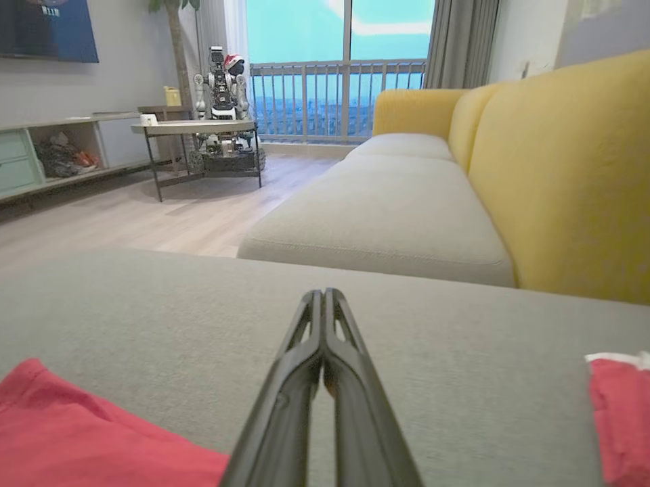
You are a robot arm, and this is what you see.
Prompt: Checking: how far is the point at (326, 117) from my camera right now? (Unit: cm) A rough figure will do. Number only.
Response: 388

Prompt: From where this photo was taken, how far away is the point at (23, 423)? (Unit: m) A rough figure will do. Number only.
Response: 0.21

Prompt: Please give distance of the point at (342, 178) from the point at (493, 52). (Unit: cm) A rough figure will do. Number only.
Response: 265

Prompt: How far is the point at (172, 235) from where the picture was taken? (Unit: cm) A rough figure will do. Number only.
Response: 163

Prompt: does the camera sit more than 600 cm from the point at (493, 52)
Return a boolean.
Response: False

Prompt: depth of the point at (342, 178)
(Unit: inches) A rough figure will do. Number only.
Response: 43

